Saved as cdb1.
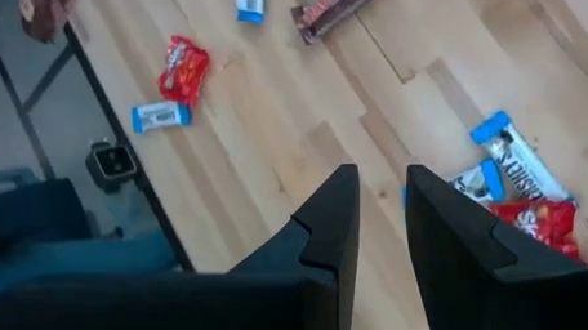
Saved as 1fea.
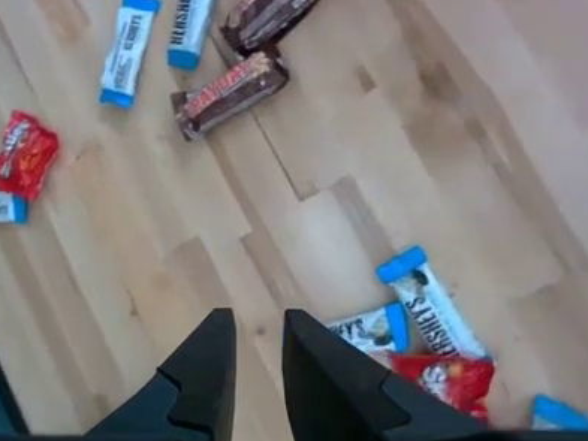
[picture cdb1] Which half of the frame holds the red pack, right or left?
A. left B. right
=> A
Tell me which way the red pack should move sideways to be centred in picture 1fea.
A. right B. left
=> A
